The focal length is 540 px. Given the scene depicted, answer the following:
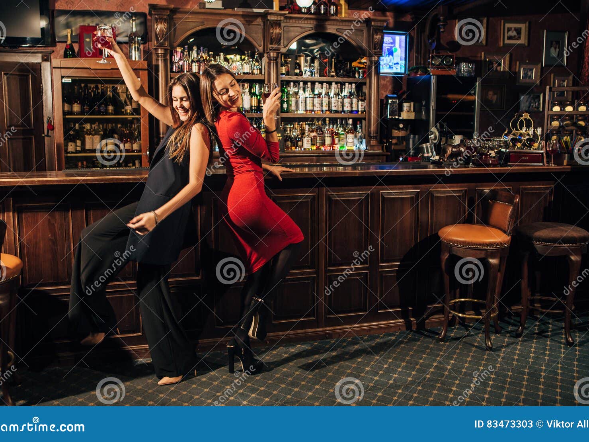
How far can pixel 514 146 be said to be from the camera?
4272 mm

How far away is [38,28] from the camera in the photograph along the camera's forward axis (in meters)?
5.90

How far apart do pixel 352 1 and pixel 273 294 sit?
4630 millimetres

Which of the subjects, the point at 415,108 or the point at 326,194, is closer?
the point at 326,194

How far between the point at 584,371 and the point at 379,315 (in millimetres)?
1287

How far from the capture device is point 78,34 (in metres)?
6.04

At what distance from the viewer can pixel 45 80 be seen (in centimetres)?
600

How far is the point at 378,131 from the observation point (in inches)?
251

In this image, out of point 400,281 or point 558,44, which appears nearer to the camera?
point 400,281

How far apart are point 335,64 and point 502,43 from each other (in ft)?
9.52

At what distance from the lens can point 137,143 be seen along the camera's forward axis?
230 inches

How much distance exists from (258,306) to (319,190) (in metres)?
0.92

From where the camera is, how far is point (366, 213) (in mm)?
3674

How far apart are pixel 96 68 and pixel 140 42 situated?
0.79m

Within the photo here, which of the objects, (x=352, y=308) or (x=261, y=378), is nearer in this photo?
(x=261, y=378)

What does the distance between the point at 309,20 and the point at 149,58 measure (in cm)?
185

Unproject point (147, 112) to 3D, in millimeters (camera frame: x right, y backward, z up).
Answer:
(-1573, -5800, 1160)

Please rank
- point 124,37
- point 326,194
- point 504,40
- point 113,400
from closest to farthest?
point 113,400 < point 326,194 < point 124,37 < point 504,40

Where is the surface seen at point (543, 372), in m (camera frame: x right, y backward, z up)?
(1.45, -3.16, -0.88)

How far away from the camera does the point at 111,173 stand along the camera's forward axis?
334 cm

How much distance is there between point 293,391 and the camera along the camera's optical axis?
9.53ft

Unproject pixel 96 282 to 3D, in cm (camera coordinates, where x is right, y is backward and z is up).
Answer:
(-104, -286, -32)

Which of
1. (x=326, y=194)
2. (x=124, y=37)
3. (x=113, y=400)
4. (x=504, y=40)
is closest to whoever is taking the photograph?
(x=113, y=400)
